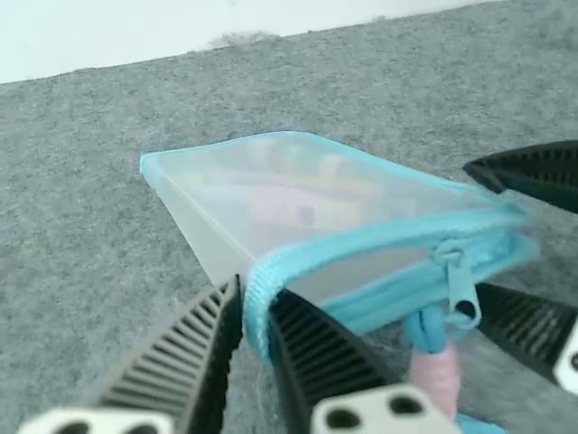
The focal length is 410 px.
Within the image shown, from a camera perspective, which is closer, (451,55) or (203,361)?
(203,361)

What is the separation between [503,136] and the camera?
278 mm

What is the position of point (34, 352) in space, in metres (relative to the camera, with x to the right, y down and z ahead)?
(-0.135, 0.071, 0.218)

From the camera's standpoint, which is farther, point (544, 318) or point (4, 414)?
point (4, 414)

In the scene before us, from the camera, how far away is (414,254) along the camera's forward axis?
131 millimetres

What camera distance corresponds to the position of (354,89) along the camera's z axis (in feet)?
1.045

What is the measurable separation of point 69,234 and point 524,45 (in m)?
0.369

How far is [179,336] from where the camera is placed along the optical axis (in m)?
0.096

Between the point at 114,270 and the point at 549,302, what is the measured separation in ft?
0.711

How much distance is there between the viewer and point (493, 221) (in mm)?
140

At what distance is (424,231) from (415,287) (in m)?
0.019

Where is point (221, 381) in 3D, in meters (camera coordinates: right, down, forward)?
(-0.016, 0.038, 0.096)

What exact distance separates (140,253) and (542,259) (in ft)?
0.758

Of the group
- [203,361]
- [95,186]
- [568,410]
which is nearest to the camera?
[203,361]

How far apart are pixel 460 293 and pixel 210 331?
79 mm

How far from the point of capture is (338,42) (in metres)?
0.357

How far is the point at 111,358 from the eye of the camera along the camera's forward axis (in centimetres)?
21.3

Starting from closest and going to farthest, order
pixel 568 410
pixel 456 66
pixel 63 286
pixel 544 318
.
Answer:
pixel 544 318, pixel 568 410, pixel 63 286, pixel 456 66

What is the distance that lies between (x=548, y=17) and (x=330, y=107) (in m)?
0.216

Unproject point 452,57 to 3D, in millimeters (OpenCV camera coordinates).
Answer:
(132, -130, 330)

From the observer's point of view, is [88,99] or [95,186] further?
[88,99]

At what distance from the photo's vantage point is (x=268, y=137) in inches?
10.79

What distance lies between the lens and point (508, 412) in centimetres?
18.5
